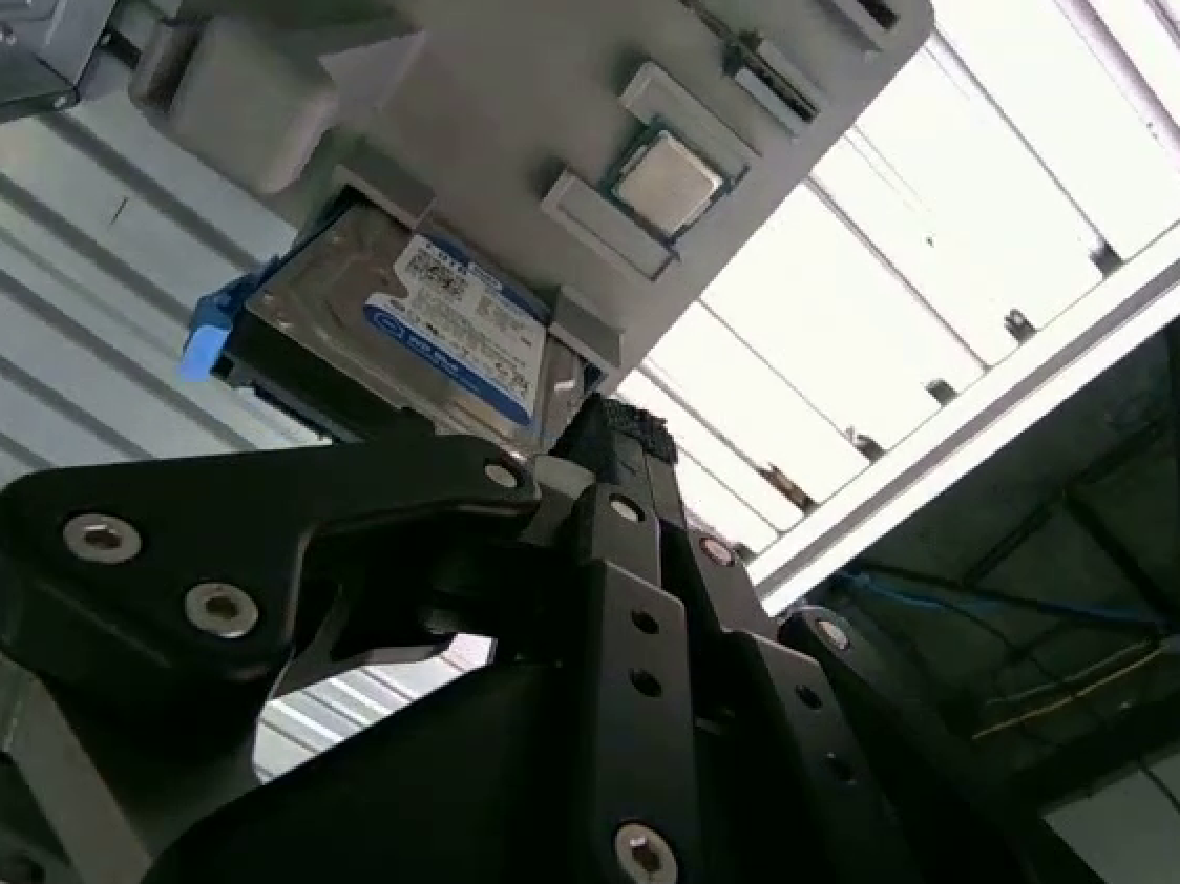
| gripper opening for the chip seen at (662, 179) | 3 cm |
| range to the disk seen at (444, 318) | 27 cm |
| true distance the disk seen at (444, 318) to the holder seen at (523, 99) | 10 cm |
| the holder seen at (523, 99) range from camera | 31 cm |
